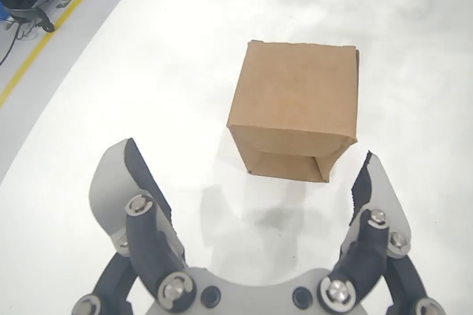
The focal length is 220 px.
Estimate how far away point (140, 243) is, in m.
0.069
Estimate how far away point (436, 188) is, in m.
0.187
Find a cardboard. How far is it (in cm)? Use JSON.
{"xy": [292, 121], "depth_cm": 12.7}
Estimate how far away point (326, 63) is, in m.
0.146
